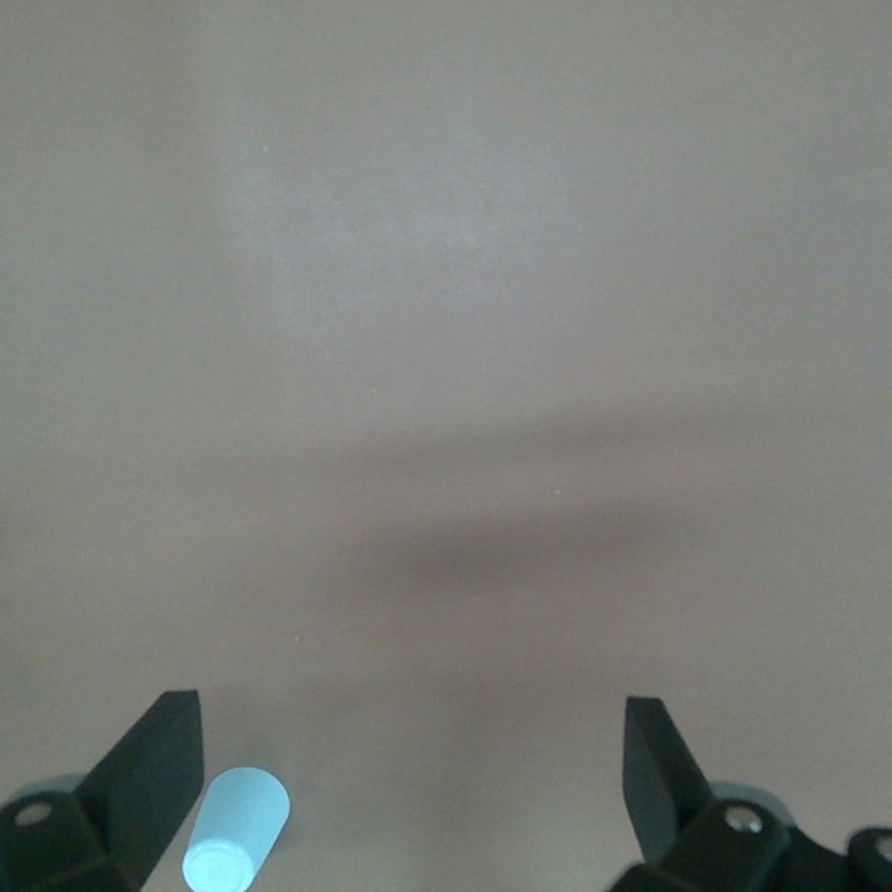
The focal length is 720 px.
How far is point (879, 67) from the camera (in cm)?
53.4
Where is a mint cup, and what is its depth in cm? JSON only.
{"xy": [246, 803], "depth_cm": 60.2}
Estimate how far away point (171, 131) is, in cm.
54.0
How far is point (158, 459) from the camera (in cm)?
58.6
